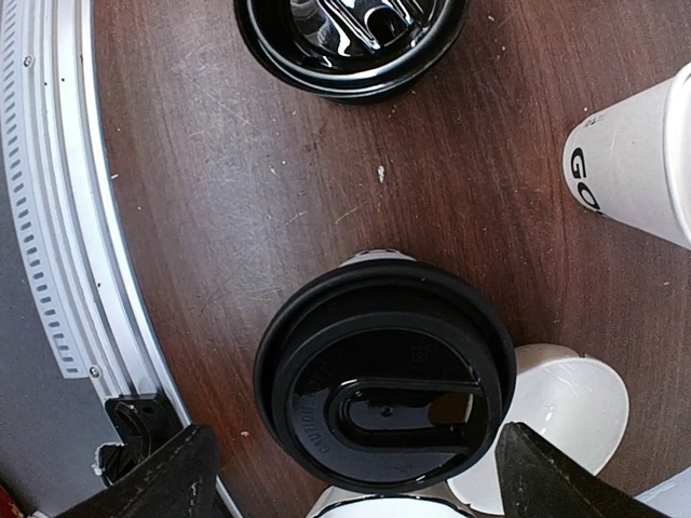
Does the white cup at <627, 157> appear on the left or right relative to the tool tip? Answer in a sentence. To center on the white cup at <627, 157>, the arm must translate right.
Compute the distance along the gripper's forward axis from the finger tips to the white cup at <627, 157>. Answer in a sentence. The forward offset of the white cup at <627, 157> from the gripper's fingertips along the tool axis is 6.8 cm.
